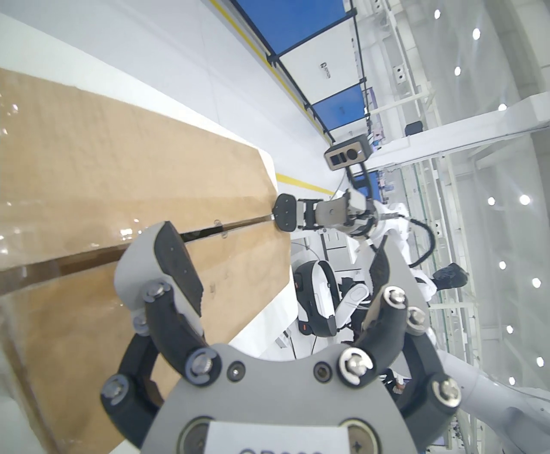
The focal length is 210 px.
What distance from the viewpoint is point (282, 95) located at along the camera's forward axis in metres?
2.78

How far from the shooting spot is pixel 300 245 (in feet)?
7.89

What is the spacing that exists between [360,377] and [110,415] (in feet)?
0.25

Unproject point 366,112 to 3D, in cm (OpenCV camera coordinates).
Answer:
(174.1, -230.6, 406.6)

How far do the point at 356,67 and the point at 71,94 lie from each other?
12.454ft

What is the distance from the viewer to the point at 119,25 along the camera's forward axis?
2.983 ft

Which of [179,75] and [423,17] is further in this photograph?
[423,17]

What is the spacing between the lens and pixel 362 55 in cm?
270.4

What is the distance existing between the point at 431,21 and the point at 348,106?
3800 millimetres

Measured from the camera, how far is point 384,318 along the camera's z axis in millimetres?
74

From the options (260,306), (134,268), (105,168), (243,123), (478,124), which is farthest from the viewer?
(478,124)

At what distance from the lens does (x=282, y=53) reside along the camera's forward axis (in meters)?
2.50

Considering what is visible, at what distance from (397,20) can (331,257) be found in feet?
20.68

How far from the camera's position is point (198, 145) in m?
0.22

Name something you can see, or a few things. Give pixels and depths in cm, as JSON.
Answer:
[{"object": "box", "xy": [128, 171], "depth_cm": 15.3}]

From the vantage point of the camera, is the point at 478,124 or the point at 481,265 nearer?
the point at 478,124

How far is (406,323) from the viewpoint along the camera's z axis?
0.243ft

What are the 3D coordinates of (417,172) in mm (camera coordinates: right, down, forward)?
(3959, -1567, 5781)
